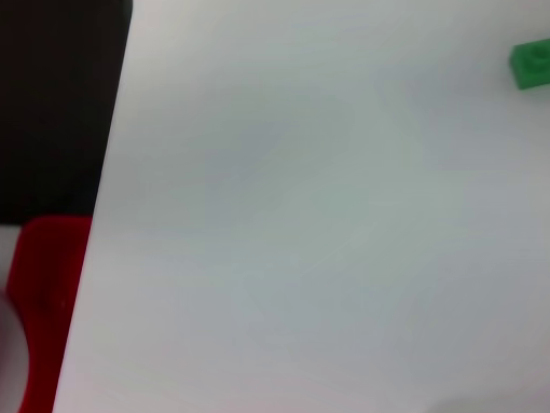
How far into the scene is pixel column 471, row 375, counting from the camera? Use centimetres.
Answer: about 22.4 cm
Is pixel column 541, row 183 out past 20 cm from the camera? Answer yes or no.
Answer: yes
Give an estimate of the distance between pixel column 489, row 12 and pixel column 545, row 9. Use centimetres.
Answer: about 2.3 cm
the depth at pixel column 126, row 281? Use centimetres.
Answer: about 25.1 cm
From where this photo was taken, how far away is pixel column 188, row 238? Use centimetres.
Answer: about 25.5 cm
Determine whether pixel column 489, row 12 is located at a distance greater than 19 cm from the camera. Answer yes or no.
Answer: yes
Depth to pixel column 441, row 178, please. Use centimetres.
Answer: about 25.2 cm
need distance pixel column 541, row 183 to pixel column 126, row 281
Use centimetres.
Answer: about 16.2 cm
